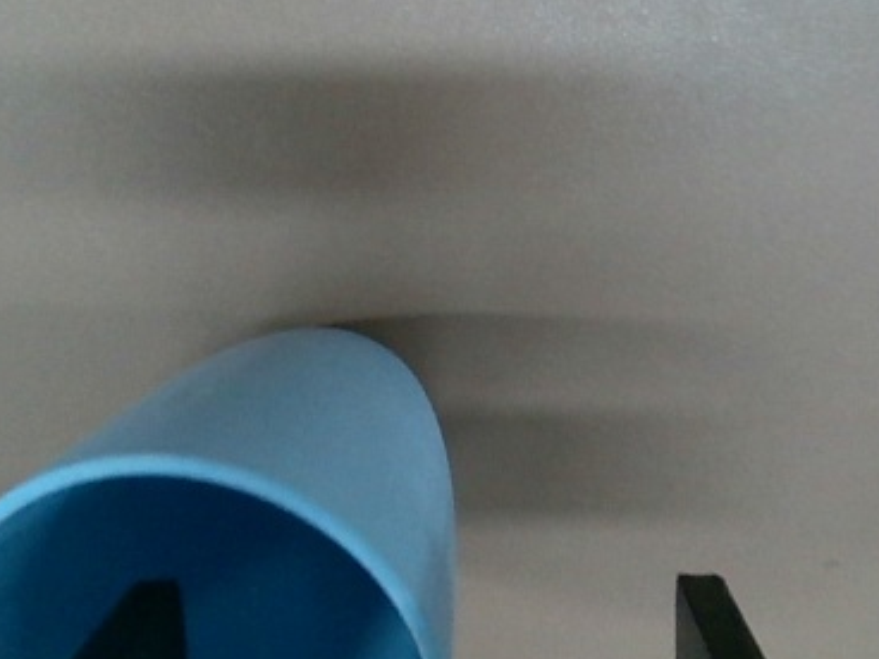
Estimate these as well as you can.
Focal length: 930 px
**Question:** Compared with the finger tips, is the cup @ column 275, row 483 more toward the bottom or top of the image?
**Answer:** Top.

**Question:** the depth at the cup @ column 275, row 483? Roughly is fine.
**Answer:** 13 cm.

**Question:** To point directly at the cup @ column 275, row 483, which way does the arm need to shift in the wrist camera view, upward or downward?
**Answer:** Up.

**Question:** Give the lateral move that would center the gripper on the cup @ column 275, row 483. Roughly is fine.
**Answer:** Left 2 cm.

